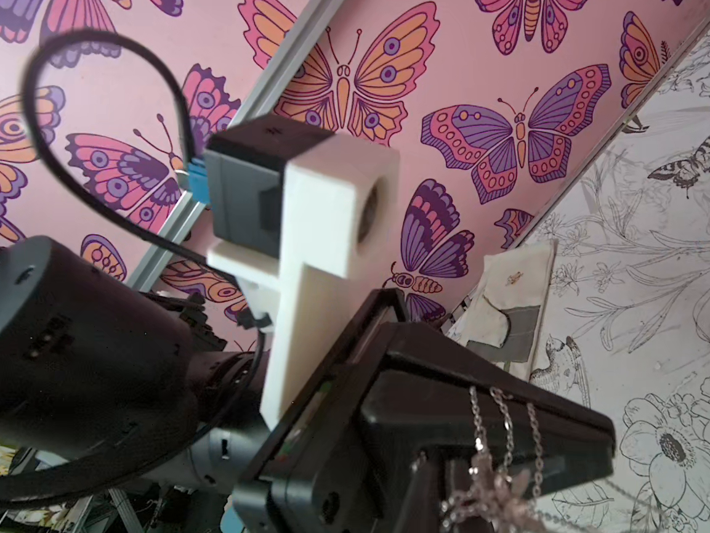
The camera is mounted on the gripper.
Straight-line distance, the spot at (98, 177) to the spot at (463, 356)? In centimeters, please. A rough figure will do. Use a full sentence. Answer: The straight-line distance between the spot at (98, 177) and the spot at (463, 356) is 61 centimeters.
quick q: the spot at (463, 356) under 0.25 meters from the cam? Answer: Yes
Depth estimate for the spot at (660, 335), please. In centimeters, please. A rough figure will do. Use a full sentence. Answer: Along the camera's viewing axis, the spot at (660, 335) is 34 centimeters out.
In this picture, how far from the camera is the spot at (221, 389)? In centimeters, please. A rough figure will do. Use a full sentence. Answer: In this image, the depth of the spot at (221, 389) is roughly 18 centimeters.
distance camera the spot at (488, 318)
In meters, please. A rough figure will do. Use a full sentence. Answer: The distance from the camera to the spot at (488, 318) is 0.56 meters.
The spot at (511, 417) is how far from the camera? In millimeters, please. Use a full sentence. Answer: The camera sees the spot at (511, 417) at a depth of 123 millimeters.
